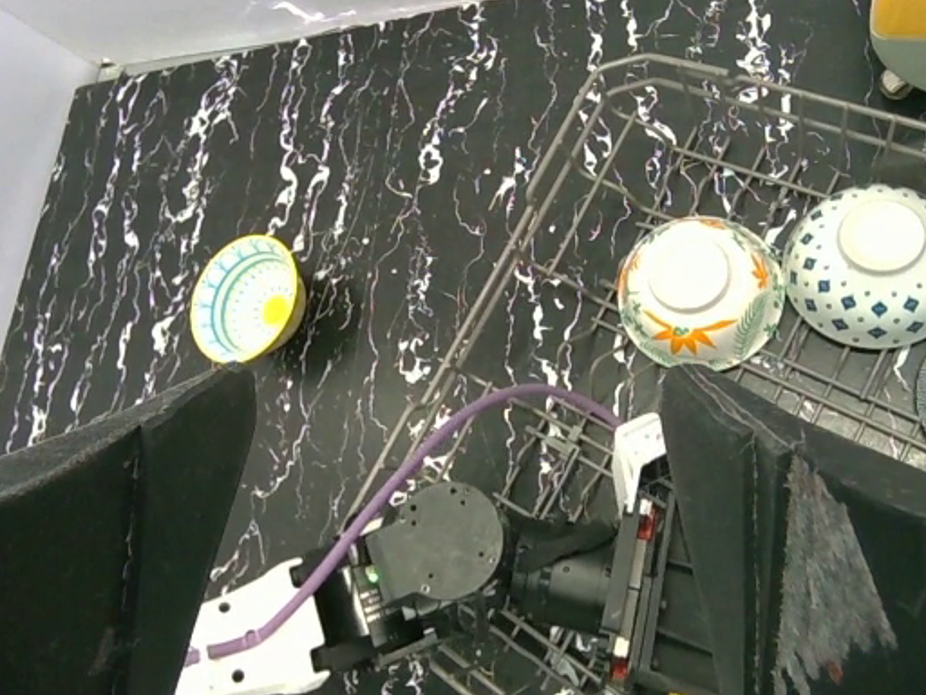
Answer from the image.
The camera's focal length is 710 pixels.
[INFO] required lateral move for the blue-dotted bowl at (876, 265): right
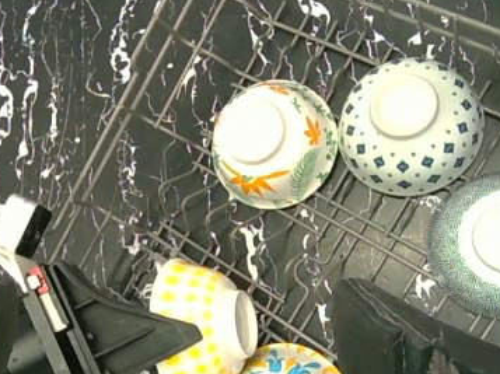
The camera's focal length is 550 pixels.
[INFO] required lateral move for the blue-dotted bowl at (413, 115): right
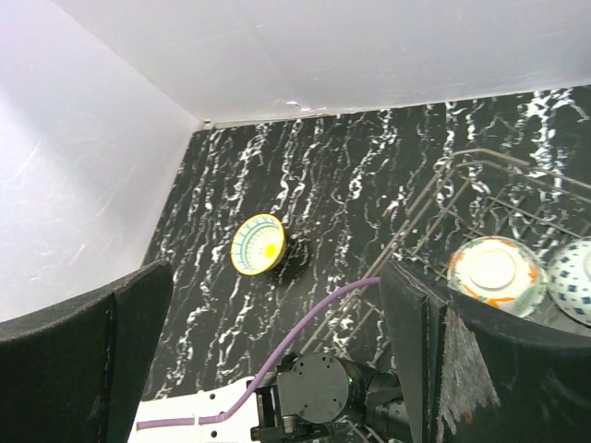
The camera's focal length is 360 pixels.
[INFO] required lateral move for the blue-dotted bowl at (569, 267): right
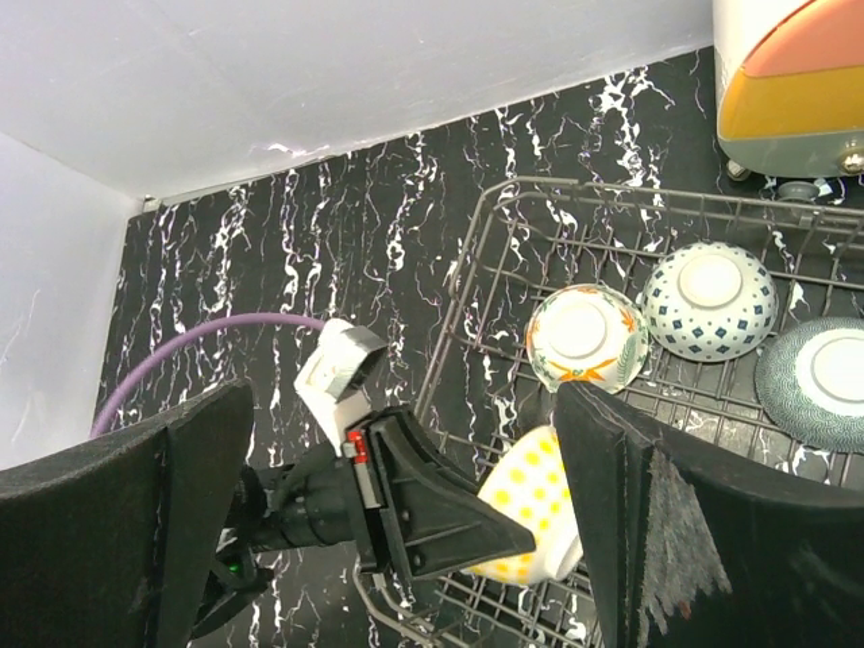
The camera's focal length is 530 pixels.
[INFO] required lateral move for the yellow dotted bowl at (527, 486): right
